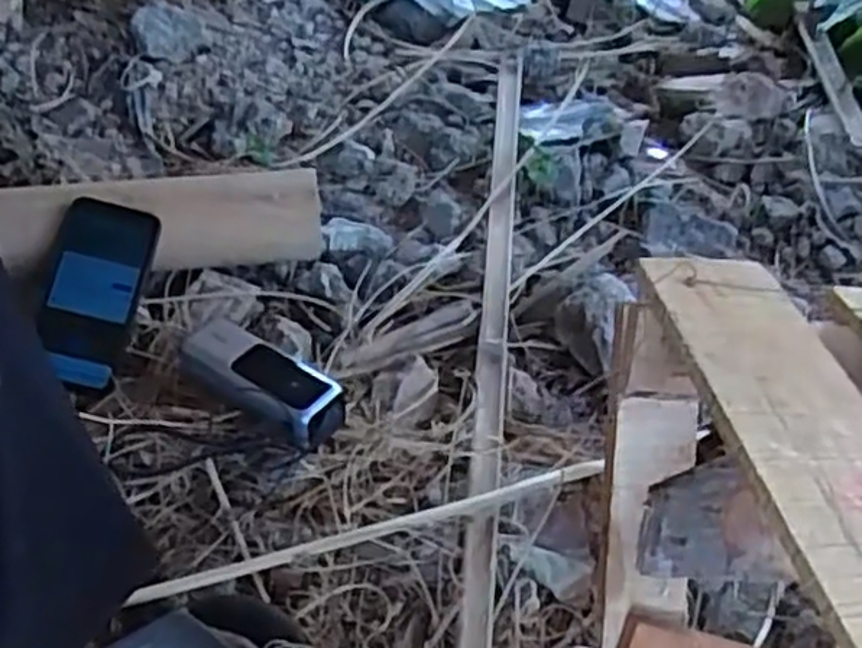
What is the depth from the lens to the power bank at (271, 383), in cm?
78.9
